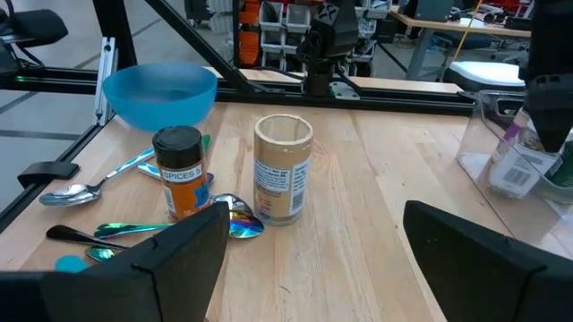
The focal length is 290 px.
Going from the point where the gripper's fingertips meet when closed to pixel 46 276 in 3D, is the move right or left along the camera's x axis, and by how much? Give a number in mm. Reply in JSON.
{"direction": "left", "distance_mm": 41}

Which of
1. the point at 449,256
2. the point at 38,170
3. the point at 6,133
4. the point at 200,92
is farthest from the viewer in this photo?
the point at 6,133

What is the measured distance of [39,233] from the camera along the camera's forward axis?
0.29 m

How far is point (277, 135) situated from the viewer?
28.4 centimetres

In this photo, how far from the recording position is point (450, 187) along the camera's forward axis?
0.40 metres

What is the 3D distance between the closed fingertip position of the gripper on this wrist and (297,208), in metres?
0.21

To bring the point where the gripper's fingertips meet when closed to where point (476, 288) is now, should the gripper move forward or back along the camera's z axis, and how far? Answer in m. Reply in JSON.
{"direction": "back", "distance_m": 0.038}

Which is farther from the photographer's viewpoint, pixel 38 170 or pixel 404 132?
pixel 404 132

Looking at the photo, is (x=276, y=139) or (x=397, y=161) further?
(x=397, y=161)

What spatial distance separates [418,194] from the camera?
1.267ft

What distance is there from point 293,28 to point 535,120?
1.90 metres

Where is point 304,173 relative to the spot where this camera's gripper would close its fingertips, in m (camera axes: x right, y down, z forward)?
(0.007, -0.006, 0.181)

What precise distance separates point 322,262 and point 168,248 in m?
0.25

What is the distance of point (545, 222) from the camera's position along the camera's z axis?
346 millimetres

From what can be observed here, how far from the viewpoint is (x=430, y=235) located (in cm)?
8.9

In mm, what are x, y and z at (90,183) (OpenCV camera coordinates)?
(-241, 27, 352)

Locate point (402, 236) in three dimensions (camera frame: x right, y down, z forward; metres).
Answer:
(0.130, 0.084, 0.326)

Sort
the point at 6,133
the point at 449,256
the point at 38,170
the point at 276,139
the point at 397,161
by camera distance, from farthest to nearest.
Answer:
the point at 6,133, the point at 397,161, the point at 38,170, the point at 276,139, the point at 449,256

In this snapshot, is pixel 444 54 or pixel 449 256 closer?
pixel 449 256

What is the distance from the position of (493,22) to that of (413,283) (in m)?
2.39

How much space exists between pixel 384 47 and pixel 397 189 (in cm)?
371.5

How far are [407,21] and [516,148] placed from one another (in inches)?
70.63

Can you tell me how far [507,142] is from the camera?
0.37m

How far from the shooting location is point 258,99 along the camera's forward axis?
55.6 cm

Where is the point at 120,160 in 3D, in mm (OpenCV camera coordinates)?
(-228, -2, 392)

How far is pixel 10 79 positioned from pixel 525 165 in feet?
2.72

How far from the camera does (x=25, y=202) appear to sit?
1.052 ft
